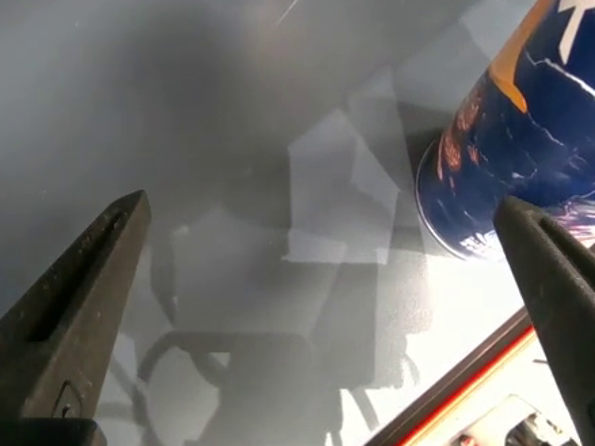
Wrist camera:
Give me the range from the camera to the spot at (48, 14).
About 22.4 cm from the camera.
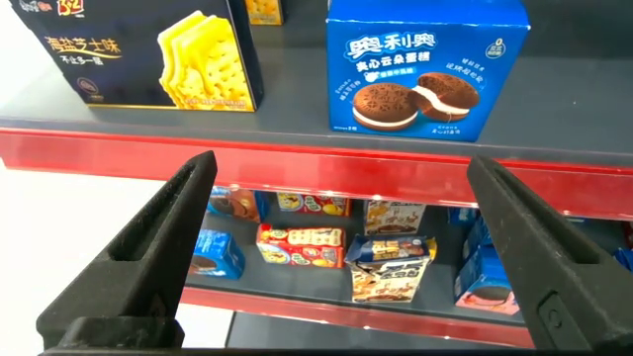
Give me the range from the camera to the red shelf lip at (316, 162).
About 26.6 cm from the camera.
